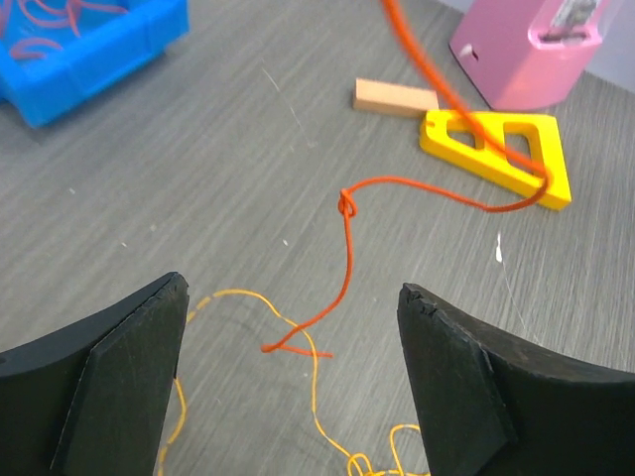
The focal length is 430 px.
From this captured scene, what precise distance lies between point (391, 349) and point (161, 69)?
0.974 feet

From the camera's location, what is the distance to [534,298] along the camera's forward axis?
318 millimetres

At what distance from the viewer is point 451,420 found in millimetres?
99

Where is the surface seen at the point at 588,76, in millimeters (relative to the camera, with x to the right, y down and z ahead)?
(295, -175, 474)

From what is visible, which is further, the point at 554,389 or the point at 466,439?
the point at 466,439

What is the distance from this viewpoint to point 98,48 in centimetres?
29.3

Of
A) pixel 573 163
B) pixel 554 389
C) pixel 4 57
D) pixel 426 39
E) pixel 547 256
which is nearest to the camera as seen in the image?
pixel 554 389

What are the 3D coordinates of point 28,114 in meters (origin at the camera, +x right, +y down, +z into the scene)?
(-0.194, -0.083, 0.277)

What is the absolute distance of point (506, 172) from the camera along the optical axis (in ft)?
1.167

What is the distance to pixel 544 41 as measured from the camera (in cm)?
37.8

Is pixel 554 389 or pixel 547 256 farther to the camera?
pixel 547 256

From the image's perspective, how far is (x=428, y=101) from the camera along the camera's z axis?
0.385 m

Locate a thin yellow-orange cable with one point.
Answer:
(315, 396)

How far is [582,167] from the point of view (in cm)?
40.0

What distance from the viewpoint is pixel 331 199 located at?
0.329 metres

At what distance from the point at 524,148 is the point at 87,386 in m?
0.407

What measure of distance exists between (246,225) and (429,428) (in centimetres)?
21.4

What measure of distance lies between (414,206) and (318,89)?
0.140m
